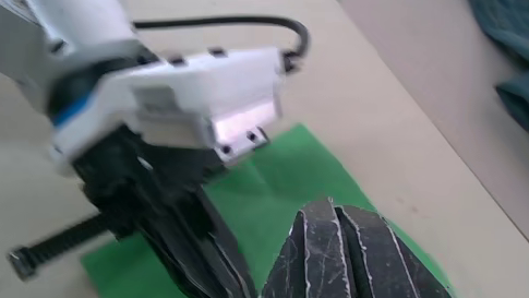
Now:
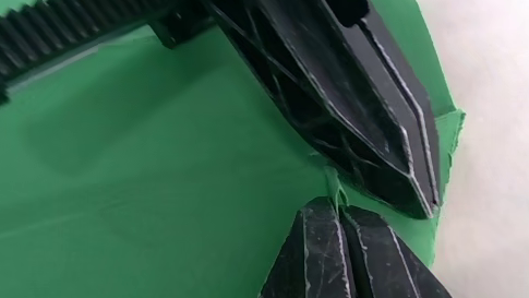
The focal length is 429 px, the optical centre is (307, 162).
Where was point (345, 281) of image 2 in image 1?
on the gripper
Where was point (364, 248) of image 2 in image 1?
on the gripper
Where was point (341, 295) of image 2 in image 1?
on the gripper
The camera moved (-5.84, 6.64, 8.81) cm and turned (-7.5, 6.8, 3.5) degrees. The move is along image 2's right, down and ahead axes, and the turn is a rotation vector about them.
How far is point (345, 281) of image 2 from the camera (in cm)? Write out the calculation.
Match in image 1: it moves with the camera, so can't triangulate
Depth ≈ 6.5 cm
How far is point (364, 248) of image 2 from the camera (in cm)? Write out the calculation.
Match in image 1: it moves with the camera, so can't triangulate
Depth ≈ 7.3 cm
